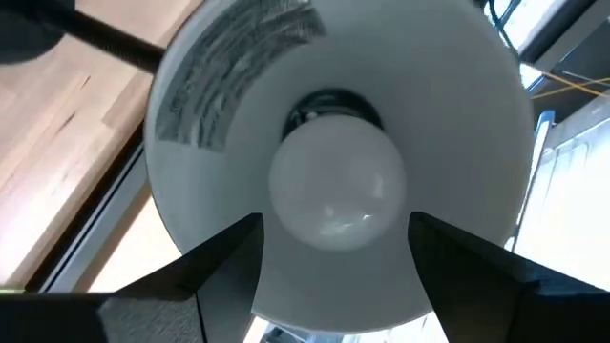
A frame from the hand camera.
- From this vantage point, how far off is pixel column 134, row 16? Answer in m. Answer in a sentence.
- In this image, the depth of pixel column 134, row 16 is roughly 0.360 meters.
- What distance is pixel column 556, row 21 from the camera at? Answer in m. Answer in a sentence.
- Pixel column 556, row 21 sits 2.889 meters from the camera.
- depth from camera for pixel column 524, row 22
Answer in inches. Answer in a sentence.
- The range from the camera to pixel column 524, row 22 is 119.5 inches.
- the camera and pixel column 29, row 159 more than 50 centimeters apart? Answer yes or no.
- No
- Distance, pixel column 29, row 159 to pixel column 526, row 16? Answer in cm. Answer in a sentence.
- The segment joining pixel column 29, row 159 and pixel column 526, row 16 has a length of 396.8 centimeters.
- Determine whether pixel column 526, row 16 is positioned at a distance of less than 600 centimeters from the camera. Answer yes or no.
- Yes
